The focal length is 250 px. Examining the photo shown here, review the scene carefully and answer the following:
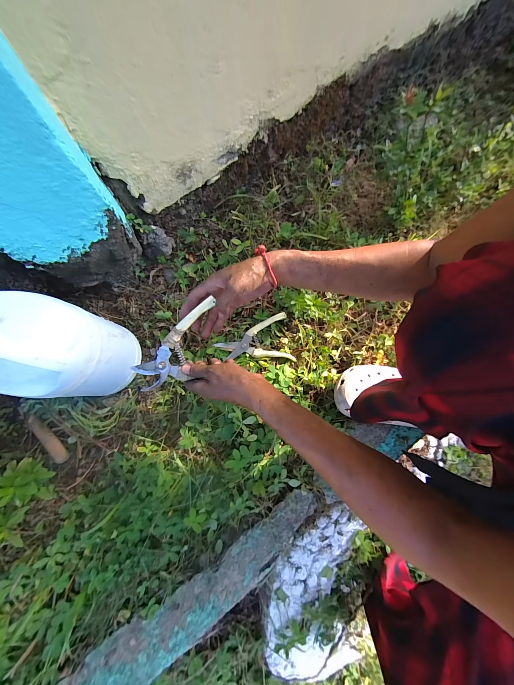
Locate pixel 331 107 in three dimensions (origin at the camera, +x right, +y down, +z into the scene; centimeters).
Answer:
(17.7, -56.2, 59.4)

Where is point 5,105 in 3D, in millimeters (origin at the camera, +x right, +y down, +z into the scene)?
(-233, -220, 230)

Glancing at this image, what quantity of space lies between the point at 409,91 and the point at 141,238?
876mm

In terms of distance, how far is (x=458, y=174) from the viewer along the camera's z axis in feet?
2.01

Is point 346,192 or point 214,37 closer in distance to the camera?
point 214,37

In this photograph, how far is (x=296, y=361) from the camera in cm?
55.1

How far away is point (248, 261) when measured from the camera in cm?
33.9

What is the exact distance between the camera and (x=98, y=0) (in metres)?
0.26

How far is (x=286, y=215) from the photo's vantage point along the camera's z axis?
640 millimetres

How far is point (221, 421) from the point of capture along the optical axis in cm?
47.6

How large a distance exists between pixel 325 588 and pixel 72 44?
37.34 inches

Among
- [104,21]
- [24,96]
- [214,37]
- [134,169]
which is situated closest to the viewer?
[24,96]

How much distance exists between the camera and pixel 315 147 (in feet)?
2.15

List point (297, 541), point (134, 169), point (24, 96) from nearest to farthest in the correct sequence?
point (24, 96), point (134, 169), point (297, 541)

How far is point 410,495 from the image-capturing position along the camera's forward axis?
234mm

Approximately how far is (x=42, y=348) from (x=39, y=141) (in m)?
0.23

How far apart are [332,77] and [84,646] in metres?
1.13

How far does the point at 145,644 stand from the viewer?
1.293 ft

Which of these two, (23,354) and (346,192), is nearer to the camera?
(23,354)

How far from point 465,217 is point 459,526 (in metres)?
0.73

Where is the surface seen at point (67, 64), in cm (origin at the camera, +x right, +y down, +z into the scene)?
(-21.0, -30.8, 27.5)

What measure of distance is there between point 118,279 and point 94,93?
0.959 feet

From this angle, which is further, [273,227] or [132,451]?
[273,227]
